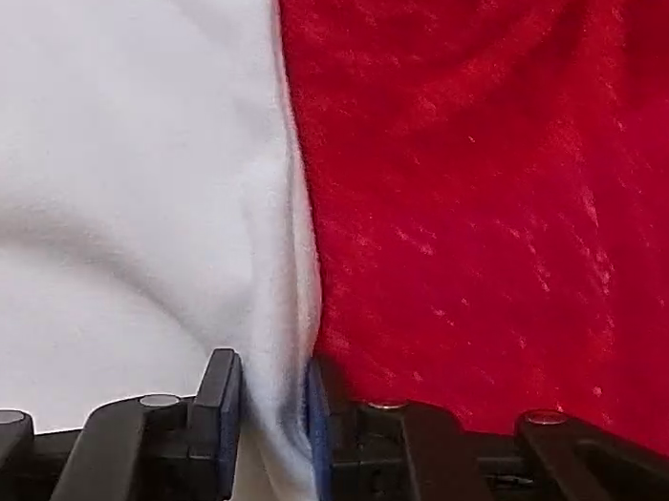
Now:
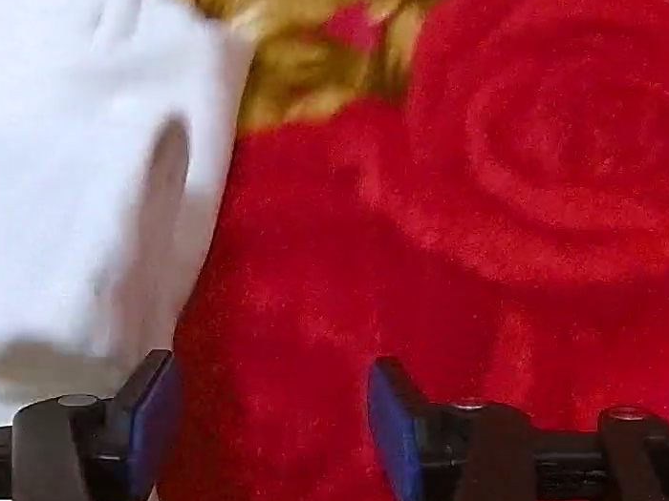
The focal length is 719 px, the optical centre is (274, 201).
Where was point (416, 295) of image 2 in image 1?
out of view
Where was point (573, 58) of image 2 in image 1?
out of view
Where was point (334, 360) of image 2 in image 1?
out of view
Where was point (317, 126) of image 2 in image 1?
out of view
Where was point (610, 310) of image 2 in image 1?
out of view
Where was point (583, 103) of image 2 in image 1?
out of view
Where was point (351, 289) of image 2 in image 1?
out of view
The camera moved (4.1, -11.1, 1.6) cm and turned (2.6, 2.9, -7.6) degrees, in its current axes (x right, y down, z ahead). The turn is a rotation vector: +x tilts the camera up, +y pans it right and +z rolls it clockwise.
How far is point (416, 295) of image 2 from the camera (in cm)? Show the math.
Same point in image 1: out of view, so can't triangulate
Depth ≈ 19.1 cm
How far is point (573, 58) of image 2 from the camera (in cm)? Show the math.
Same point in image 1: out of view, so can't triangulate
Depth ≈ 21.9 cm
